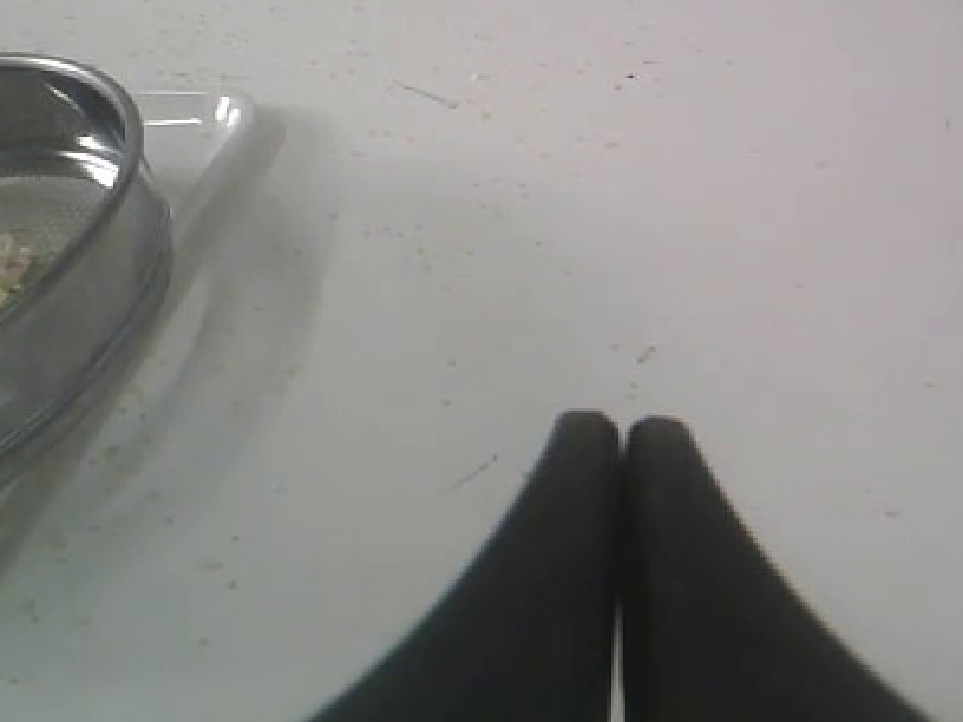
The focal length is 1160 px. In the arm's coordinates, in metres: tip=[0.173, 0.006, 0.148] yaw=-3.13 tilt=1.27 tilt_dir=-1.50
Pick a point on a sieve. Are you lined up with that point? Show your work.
Sieve: pixel (20, 147)
Where the gripper would land if it went straight down: below the image
Error right in the image ~ -0.251 m
Error up in the image ~ 0.290 m
Image right, in the arm's axes = (cos(yaw), sin(yaw)) = (cos(-3.13), sin(-3.13)) = (-1.000, -0.012)
Image up, in the arm's axes = (-sin(yaw), cos(yaw)) = (0.012, -1.000)
Move = error right * image right + error up * image up = -0.251 * (-1.000, -0.012) + 0.290 * (0.012, -1.000) = (0.254, -0.287) m
Goal = tip + move = (0.173, 0.006) + (0.254, -0.287) = (0.427, -0.281) m
Length of the move = sqrt(0.254**2 + (-0.287)**2) = 0.383 m
Lined up (within 0.02 m)? 0.383 >= 0.02, so no
